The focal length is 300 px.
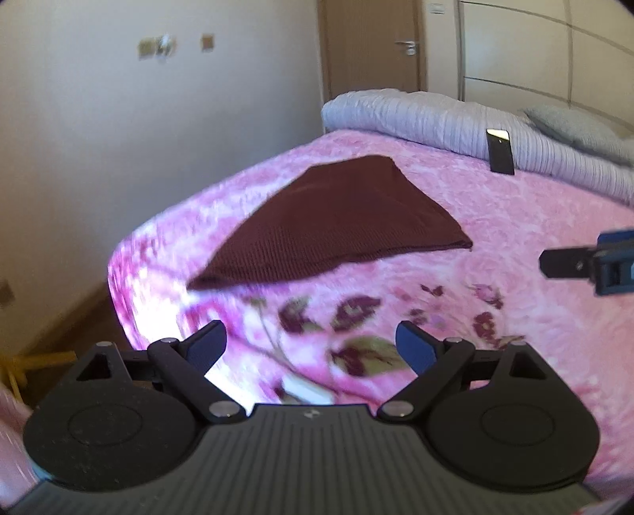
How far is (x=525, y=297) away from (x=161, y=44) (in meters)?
1.625

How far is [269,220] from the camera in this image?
43.8cm

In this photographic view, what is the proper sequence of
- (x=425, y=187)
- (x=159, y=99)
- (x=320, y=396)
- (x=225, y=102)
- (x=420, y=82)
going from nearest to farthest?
(x=320, y=396)
(x=425, y=187)
(x=159, y=99)
(x=225, y=102)
(x=420, y=82)

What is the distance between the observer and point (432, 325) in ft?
0.946

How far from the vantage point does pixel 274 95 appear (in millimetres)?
1701

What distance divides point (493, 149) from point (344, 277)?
2.495ft

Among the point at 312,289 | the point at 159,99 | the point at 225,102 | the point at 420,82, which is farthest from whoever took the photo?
the point at 420,82

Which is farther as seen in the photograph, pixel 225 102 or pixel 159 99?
pixel 225 102

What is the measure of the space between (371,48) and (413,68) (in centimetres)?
34.4

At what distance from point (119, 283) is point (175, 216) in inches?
6.65

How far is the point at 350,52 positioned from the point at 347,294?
215.1 centimetres

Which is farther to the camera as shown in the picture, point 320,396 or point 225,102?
point 225,102

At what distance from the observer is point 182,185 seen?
1411 millimetres

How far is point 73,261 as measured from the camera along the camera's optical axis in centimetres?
101.4

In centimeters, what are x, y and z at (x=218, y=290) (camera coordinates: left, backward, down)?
(11.3, -34.3, 4.5)

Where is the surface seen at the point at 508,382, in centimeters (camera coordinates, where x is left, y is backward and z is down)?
(-5.3, -6.0, 3.5)

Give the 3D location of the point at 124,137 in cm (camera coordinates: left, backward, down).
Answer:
(85.7, -106.5, -53.4)

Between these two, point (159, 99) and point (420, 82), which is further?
point (420, 82)

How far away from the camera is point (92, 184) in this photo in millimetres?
1008

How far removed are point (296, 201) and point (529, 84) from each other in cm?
223.9

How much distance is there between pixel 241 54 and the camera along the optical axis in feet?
4.562

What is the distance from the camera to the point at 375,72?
1.845 meters

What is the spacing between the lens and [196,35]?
3.700 ft
